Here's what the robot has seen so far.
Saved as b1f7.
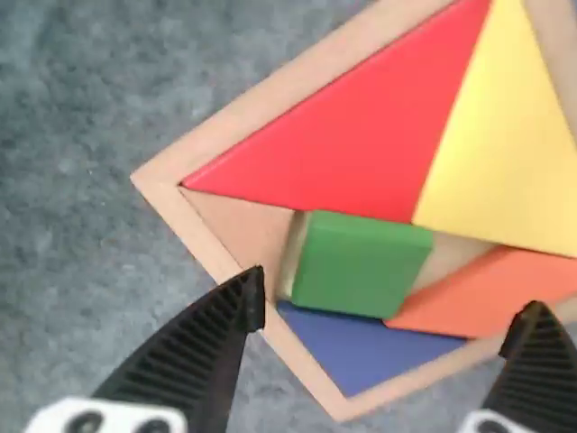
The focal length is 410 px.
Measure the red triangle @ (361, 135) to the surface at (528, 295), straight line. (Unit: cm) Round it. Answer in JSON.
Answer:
{"result_cm": 8}
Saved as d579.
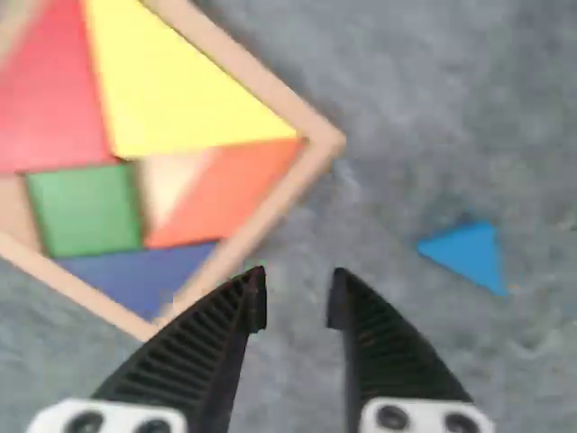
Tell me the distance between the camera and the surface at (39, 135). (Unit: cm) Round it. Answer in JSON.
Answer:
{"result_cm": 15}
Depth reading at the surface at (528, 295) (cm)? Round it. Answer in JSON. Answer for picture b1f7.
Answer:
{"result_cm": 14}
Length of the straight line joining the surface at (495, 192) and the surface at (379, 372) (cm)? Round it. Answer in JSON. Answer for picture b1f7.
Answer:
{"result_cm": 8}
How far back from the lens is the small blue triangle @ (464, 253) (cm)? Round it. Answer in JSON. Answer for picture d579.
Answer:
{"result_cm": 17}
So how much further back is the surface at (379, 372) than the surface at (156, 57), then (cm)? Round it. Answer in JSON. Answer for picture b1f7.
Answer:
{"result_cm": 4}
